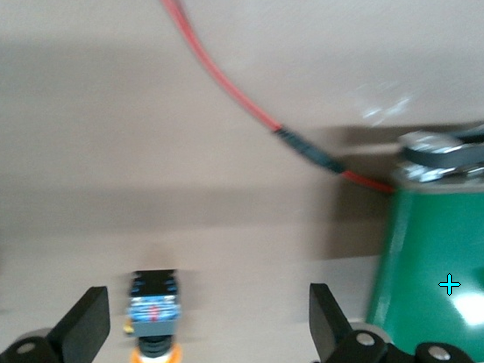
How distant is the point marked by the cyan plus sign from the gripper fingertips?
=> 166mm
